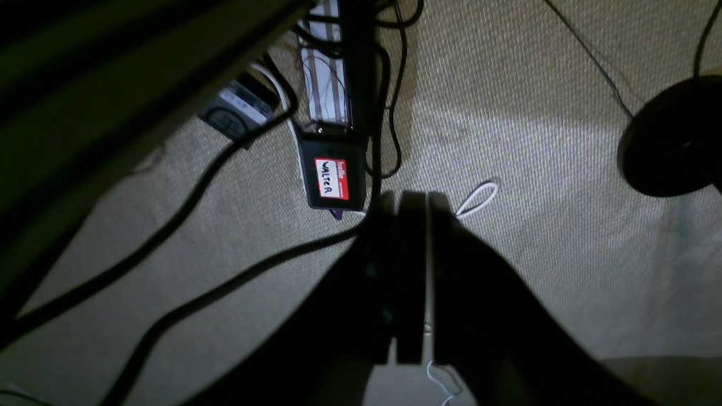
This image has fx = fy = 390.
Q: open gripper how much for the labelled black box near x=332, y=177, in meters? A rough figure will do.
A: 0.10 m
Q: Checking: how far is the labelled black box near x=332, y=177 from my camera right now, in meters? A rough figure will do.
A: 0.64 m
